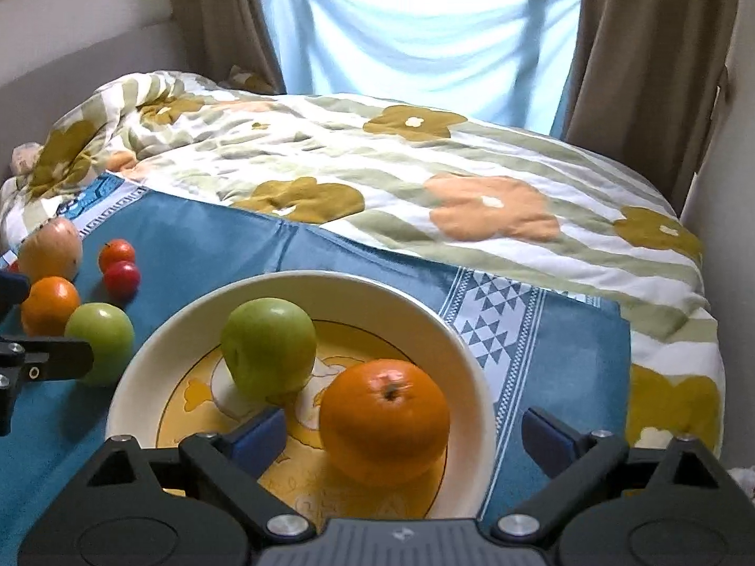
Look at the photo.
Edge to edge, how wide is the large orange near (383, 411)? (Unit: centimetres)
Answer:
~5.7 cm.
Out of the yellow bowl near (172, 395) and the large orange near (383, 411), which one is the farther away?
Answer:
The yellow bowl.
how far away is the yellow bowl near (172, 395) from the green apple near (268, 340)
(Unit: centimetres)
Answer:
~8.3 cm.
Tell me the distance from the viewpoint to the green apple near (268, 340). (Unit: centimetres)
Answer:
~18.3 cm.
